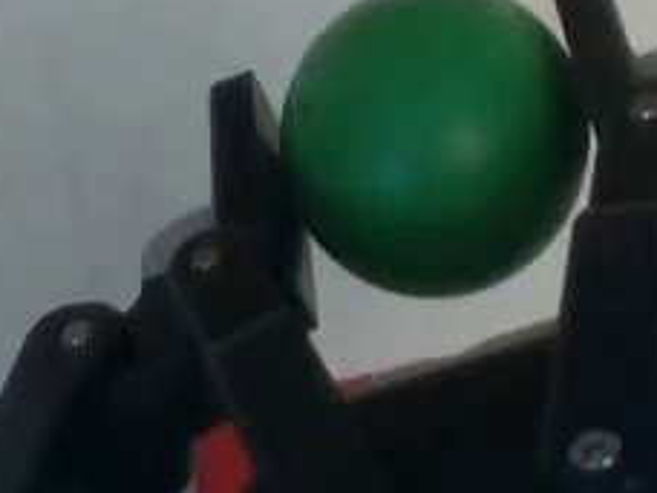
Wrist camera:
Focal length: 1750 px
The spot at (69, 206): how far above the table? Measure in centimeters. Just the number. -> 0.0
